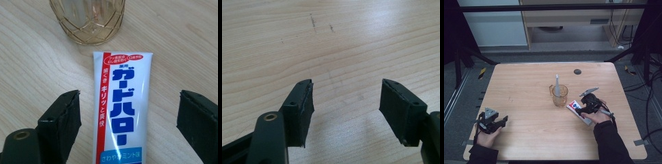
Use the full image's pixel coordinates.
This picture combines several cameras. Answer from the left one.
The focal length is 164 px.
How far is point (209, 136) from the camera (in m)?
0.073
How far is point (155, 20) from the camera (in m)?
0.192
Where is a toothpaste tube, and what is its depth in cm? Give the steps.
Pixel: (121, 113)
Opposite edges: (95, 116), (147, 117)
Apparent size = sqrt((147 - 95)**2 + (117 - 116)**2) = 52 px
Real size ~ 4.3 cm
Depth = focal length * real size / apparent size = 164 * 4.3 / 52 = 13.6 cm
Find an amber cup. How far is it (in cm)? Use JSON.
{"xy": [87, 18], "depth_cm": 14.6}
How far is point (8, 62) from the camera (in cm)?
17.4
